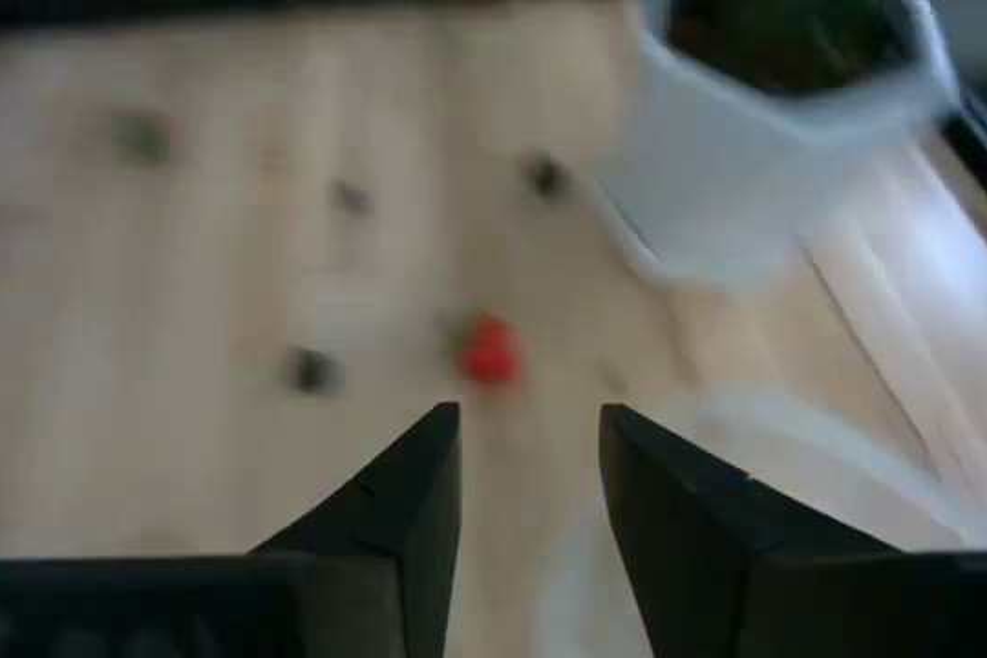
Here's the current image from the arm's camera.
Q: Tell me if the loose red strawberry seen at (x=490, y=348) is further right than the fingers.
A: no
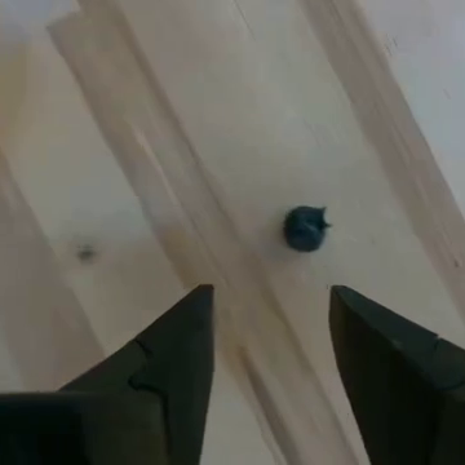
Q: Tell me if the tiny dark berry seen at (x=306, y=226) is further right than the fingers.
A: yes
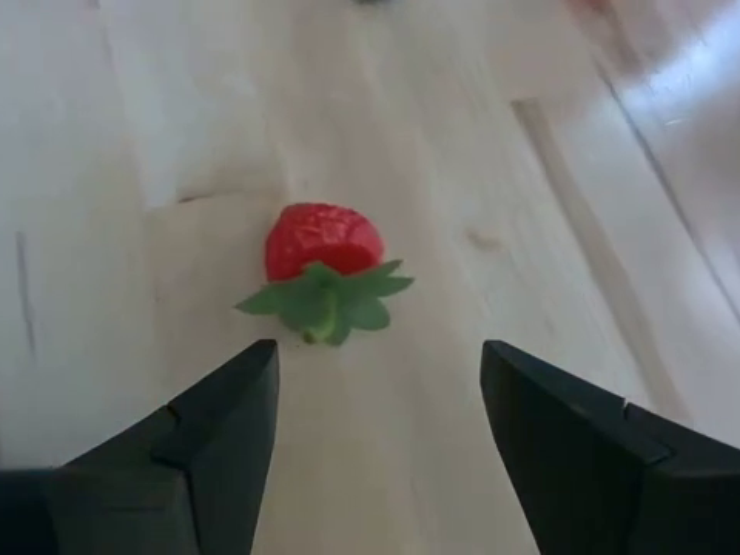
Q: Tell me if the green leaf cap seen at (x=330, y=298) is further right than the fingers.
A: no
